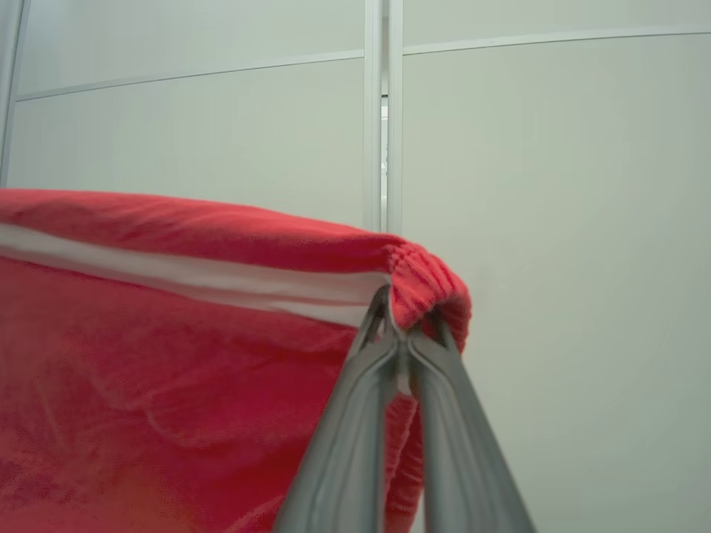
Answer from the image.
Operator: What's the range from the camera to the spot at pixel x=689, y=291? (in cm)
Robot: 57.1 centimeters
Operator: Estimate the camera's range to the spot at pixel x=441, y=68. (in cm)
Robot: 71.9 centimeters
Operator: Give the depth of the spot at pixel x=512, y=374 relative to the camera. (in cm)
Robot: 64.1 centimeters
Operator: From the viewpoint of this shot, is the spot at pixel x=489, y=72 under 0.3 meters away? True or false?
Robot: false
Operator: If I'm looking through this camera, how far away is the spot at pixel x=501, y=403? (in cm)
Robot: 64.2 centimeters
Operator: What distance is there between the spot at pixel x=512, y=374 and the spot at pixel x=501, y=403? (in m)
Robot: 0.056 meters
